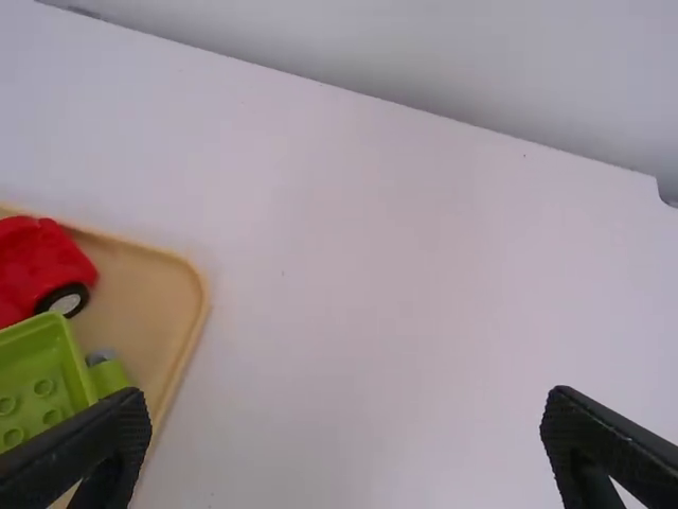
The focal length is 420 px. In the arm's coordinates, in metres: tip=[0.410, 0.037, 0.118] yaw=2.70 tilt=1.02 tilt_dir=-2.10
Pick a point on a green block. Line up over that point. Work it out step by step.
Green block: at (37, 388)
Spot straight below the gripper: (310, 470)
Error right in the image: about -0.137 m
Error up in the image: about 0.032 m
Image right, in the arm's axes = (cos(yaw), sin(yaw)) = (cos(2.70), sin(2.70)) = (-0.904, 0.427)
Image up, in the arm's axes = (-sin(yaw), cos(yaw)) = (-0.427, -0.904)
Move = error right * image right + error up * image up = -0.137 * (-0.904, 0.427) + 0.032 * (-0.427, -0.904) = (0.110, -0.087) m
New position = tip + move = (0.410, 0.037) + (0.110, -0.087) = (0.520, -0.050) m
Distance to move = sqrt(0.110^2 + (-0.087)^2) = 0.140 m
Lined up before moving (within 0.02 m)? 0.140 >= 0.02, so no
